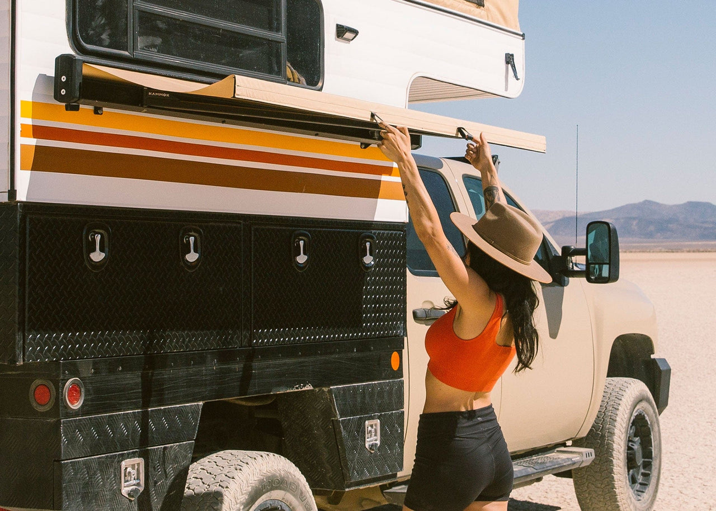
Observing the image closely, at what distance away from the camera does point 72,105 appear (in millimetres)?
2945

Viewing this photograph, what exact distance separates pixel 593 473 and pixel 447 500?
2.96m

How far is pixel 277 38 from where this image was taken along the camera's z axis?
3.61 m

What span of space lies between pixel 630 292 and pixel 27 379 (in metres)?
4.51

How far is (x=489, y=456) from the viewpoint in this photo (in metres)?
3.33

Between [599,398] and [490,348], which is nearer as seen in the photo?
[490,348]

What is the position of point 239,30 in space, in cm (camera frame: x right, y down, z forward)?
(-46, -87, 348)

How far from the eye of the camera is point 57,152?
9.62 ft

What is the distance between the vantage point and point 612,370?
6.57m

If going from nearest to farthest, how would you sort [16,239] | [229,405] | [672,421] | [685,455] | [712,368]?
[16,239] → [229,405] → [685,455] → [672,421] → [712,368]

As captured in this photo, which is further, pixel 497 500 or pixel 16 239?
pixel 497 500

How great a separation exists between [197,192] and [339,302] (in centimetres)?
82

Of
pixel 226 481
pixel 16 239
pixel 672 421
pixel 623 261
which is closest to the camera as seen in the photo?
pixel 16 239

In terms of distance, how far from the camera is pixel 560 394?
215 inches

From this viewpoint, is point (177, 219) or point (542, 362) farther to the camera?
point (542, 362)

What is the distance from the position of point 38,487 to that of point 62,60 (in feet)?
4.57

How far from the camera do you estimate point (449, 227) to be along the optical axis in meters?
5.07

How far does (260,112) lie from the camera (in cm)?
336

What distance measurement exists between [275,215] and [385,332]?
2.60 ft

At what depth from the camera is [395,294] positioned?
13.3 feet

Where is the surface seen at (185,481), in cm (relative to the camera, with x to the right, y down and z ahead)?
(-62, 82, 326)

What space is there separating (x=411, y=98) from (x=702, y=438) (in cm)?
562

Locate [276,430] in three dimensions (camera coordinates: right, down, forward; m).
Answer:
(-0.37, 0.78, 4.03)
